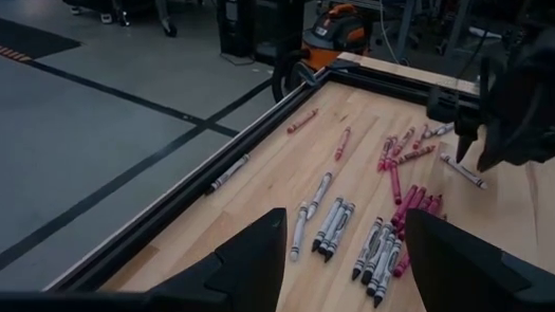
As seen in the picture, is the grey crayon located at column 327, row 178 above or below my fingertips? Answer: above
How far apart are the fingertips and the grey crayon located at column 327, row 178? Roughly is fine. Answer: 0.34m
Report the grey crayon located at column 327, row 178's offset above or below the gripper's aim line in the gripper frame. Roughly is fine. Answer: down 0.11m
